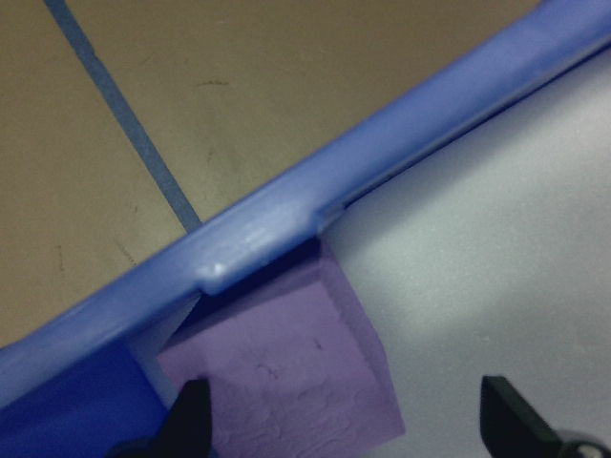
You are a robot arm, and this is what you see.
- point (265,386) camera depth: 14 centimeters.
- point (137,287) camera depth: 10 centimeters.
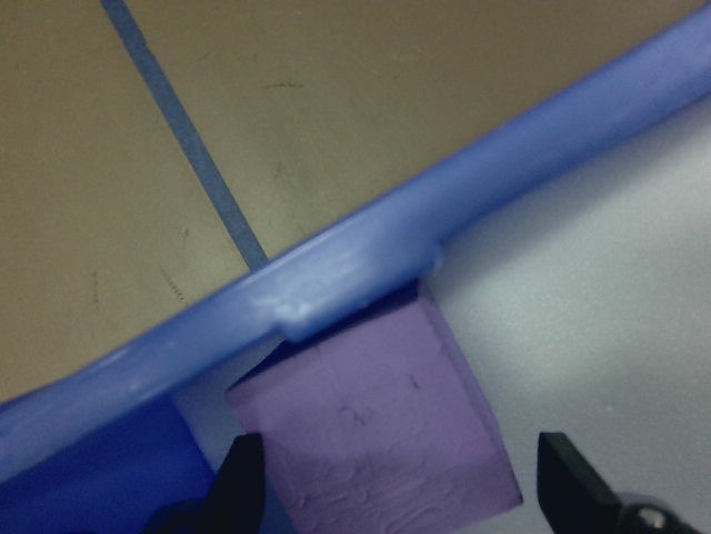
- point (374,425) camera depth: 13 centimeters.
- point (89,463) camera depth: 16 centimeters.
